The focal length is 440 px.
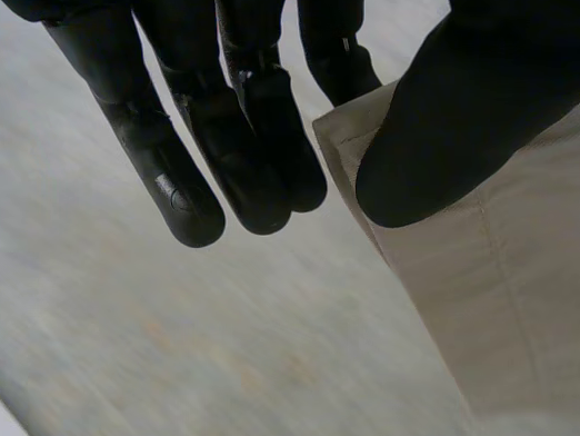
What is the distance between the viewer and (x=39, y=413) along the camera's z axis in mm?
620

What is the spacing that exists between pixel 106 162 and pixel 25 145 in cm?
14.9

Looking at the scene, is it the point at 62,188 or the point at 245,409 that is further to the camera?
the point at 62,188

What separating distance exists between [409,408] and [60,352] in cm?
49.6

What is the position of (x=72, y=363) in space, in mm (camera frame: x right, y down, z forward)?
(-311, 208, 629)

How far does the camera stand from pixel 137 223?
0.663m

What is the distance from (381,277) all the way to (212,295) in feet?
0.776

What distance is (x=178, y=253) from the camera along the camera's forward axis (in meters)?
0.640

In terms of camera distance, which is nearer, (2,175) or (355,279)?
(355,279)

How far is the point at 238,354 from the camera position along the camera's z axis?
0.591 meters

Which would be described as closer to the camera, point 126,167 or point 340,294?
point 340,294

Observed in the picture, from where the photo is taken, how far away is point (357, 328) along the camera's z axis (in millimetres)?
570

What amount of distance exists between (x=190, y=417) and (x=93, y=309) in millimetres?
212

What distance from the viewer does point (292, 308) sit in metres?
0.592

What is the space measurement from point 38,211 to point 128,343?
0.846 ft

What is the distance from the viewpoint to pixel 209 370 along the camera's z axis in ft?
1.944

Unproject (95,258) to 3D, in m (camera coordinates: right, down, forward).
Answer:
(-0.290, 0.061, 0.661)

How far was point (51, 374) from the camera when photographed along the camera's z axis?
0.631 meters

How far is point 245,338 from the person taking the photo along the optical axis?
59.4cm

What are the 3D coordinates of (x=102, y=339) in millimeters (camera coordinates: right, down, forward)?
(-268, 175, 630)

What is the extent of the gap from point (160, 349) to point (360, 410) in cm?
28.7
